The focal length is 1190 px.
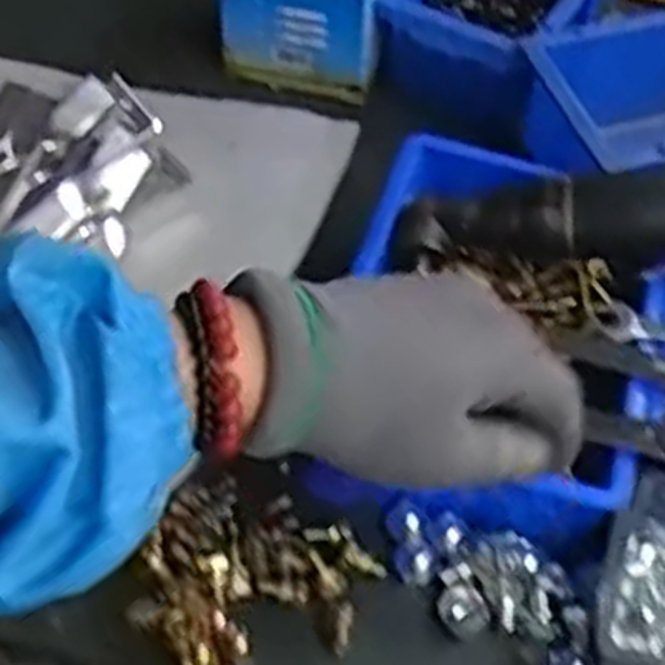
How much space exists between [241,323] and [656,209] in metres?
0.258

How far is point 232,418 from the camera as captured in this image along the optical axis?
37.1cm

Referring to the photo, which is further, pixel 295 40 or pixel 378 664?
pixel 295 40

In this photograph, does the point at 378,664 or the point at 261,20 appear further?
the point at 261,20

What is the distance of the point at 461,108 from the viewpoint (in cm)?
73.4

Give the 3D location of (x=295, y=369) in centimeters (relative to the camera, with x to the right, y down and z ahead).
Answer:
(-1.1, 1.2, 37.5)

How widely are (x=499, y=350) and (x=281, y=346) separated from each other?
0.258 feet

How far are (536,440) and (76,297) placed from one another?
0.177 meters

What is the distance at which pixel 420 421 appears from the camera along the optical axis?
0.395 m

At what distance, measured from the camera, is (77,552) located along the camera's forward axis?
1.205 feet

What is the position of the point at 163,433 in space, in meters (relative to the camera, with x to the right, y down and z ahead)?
(-0.051, 0.031, 0.363)

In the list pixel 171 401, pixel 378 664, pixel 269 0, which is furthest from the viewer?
pixel 269 0

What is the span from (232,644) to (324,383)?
174 millimetres

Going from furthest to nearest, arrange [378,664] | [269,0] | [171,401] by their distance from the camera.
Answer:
[269,0]
[378,664]
[171,401]

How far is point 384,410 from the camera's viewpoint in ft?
1.284

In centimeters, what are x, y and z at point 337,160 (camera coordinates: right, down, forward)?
(0.3, -10.2, 70.4)

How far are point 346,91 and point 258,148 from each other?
7.8 centimetres

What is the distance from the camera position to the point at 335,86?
2.396 ft

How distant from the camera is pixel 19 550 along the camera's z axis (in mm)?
359

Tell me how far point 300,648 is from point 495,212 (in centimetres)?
22.4

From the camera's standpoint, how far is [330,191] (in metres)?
0.689

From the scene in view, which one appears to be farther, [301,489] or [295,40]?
[295,40]

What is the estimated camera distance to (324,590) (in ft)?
1.705
